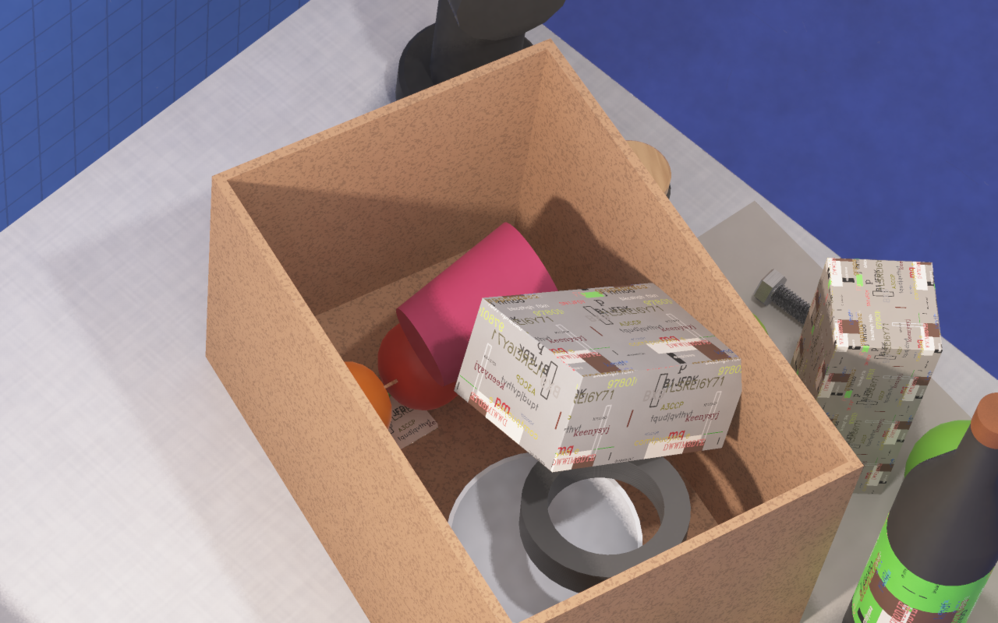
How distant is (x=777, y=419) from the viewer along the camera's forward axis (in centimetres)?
190.0

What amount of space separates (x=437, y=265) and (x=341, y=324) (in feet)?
0.289

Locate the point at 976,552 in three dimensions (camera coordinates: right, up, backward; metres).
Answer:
(0.301, -0.152, -1.842)

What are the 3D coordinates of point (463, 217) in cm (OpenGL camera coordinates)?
(-2.6, 6.8, -211.5)

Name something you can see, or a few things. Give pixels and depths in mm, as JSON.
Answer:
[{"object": "box", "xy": [871, 355], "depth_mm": 1927}, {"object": "cup", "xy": [461, 297], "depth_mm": 1970}]

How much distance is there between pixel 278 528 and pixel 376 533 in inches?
5.72

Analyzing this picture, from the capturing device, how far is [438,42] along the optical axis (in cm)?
215.9

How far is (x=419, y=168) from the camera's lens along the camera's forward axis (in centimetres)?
202.6

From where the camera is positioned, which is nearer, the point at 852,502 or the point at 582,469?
the point at 582,469

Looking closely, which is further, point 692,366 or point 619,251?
point 619,251

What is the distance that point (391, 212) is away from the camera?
205.3cm

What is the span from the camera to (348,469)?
74.52 inches

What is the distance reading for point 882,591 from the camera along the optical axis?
191.9cm

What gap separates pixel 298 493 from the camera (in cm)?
201.6

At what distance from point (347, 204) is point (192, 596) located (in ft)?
0.946

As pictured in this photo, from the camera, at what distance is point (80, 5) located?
2007 mm

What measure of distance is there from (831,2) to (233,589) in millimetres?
1464

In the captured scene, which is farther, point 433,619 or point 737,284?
point 737,284
